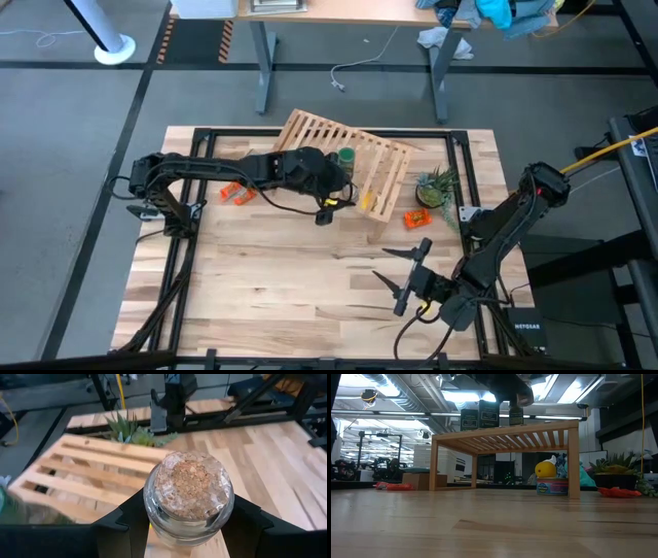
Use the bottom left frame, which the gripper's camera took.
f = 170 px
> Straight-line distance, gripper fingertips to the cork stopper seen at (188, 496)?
around 0.043 metres
